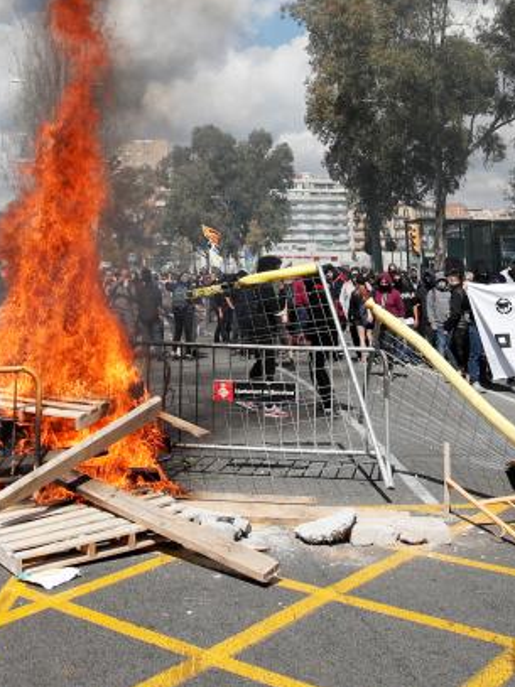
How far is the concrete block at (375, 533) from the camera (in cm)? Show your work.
Endpoints: (350, 532), (396, 533)
True span ≈ 31.0 cm
Span in pixels = sqrt((396 - 350)^2 + (533 - 532)^2) = 46 px
Focal length ≈ 710 px
Distance from the camera = focal length * true span / span in pixels = 710 * 31.0 / 46 = 478.5 cm
